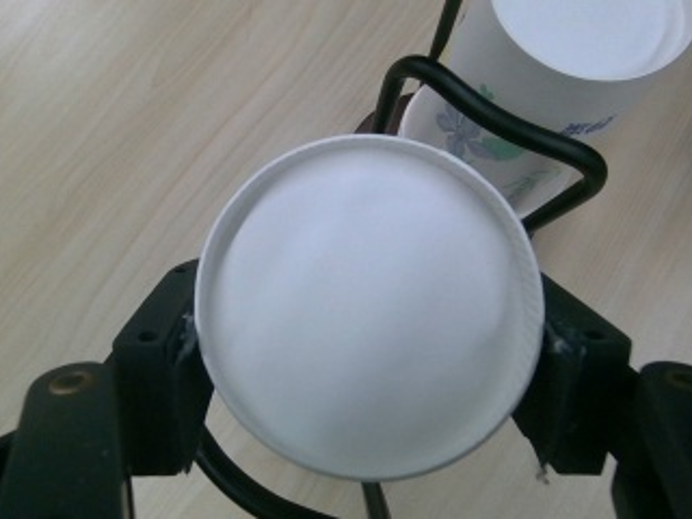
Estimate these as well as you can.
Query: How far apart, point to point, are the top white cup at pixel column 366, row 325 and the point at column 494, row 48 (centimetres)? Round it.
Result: 9 centimeters
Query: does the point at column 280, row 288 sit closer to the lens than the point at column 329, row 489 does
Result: Yes
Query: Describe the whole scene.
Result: A round white paper cup is held bottom-up between two black gripper jaws. Behind it are a bent black wire rack and white paper cup material printed with a purple and green floral design. Everything is above a pale wood-grain surface.
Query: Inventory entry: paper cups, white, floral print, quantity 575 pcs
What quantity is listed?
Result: 575 pcs
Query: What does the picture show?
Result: It shows a white paper cup held bottom-up between two black gripper jaws, with a black wire rack and a floral-printed cup behind it.
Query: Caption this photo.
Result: A black gripper holds an upside-down white paper cup above a light wood-grain surface.
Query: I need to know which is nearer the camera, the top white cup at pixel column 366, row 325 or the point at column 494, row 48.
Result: The top white cup at pixel column 366, row 325
